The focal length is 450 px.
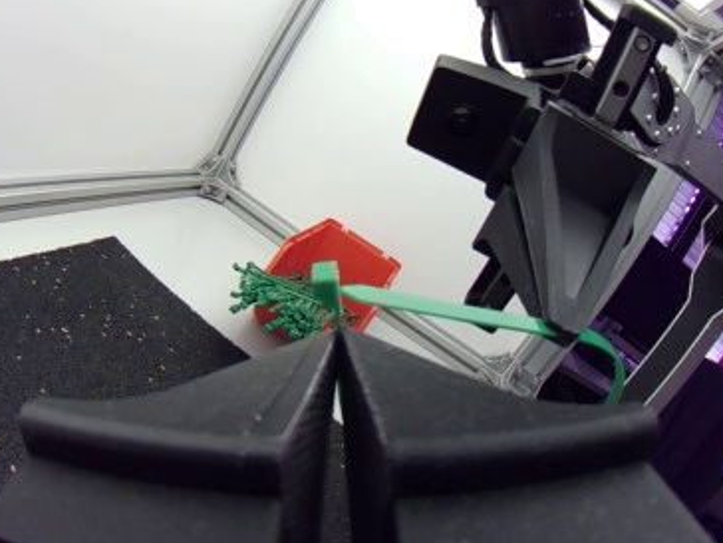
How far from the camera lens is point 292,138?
84.4 centimetres

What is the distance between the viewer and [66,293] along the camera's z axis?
397 mm

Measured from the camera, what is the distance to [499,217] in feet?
0.54

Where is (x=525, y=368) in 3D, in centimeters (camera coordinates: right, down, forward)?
(30.2, 18.4, 78.3)

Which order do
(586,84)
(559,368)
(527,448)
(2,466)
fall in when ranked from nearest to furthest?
(527,448) < (586,84) < (2,466) < (559,368)

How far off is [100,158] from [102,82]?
0.13 metres

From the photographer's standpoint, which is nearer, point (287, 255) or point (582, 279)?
point (582, 279)

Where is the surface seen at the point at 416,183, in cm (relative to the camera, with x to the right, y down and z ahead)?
(10.0, -15.8, 80.5)

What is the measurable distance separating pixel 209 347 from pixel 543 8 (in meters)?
0.45

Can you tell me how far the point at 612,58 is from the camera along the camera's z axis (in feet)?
0.46

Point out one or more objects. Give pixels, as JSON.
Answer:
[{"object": "looped green plastic cable tie", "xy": [437, 309]}]

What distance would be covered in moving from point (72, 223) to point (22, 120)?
15.8 cm

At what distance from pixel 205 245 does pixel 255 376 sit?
66.4cm

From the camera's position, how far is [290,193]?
34.28 inches

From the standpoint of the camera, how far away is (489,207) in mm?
782

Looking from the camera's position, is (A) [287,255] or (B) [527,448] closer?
(B) [527,448]

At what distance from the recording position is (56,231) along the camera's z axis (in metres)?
0.48

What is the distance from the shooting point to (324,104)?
0.81 m
